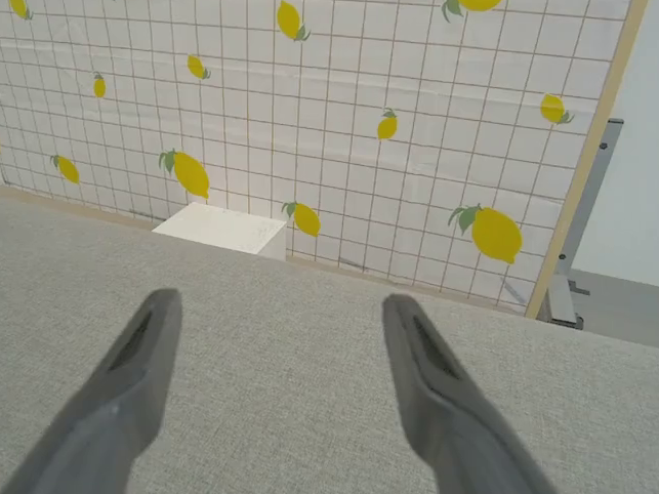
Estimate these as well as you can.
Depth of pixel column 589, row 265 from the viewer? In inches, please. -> 41 inches
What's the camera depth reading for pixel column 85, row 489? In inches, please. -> 3 inches
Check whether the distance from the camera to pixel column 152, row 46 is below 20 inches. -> No
